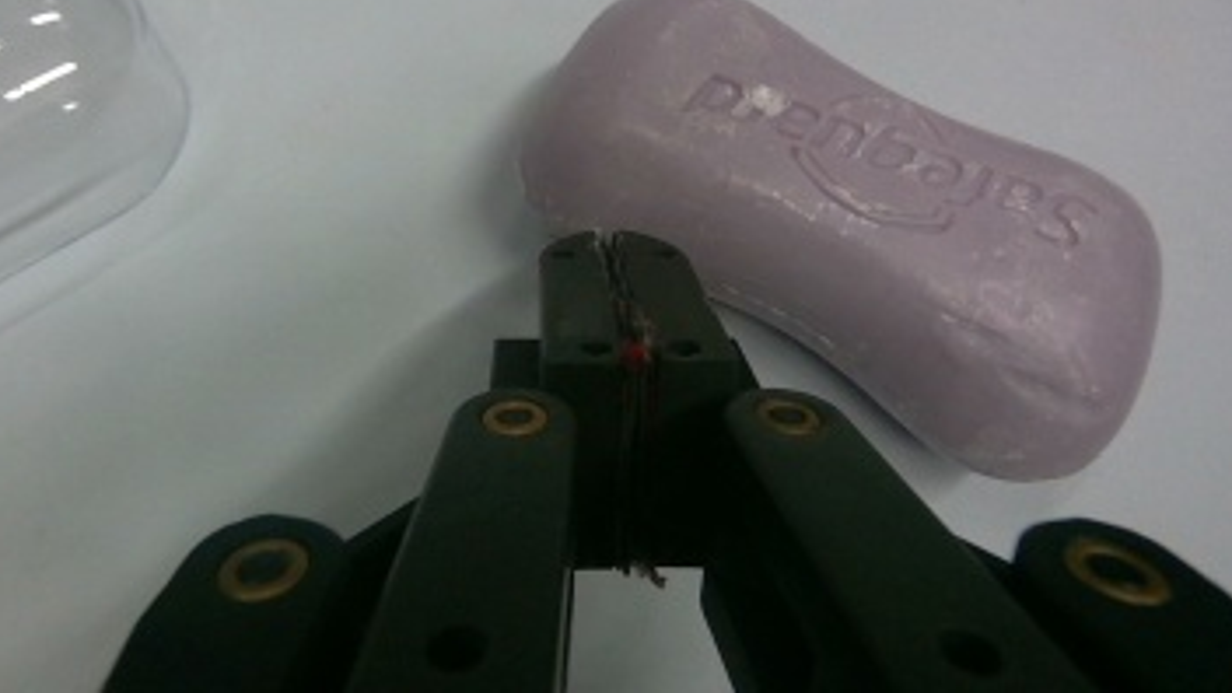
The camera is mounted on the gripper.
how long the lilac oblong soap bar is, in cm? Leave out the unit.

9.1

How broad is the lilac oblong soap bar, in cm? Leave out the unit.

3.8

